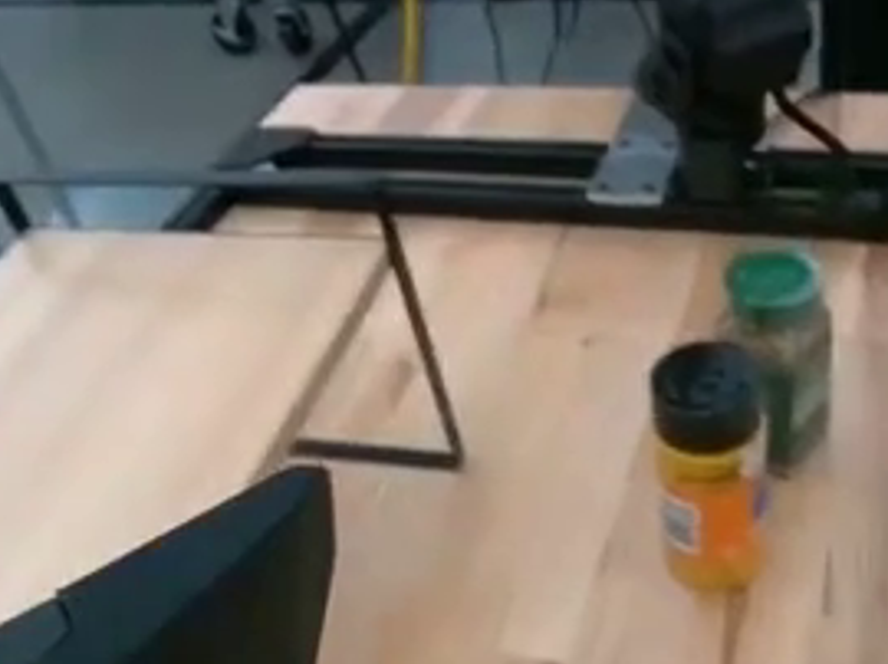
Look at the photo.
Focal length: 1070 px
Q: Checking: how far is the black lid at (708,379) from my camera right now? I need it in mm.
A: Somewhere near 424 millimetres.
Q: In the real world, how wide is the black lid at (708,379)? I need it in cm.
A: Something like 4.2 centimetres.
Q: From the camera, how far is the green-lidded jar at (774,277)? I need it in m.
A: It's 0.474 metres away.
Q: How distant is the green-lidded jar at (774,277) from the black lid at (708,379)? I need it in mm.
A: Around 76 millimetres, point to point.
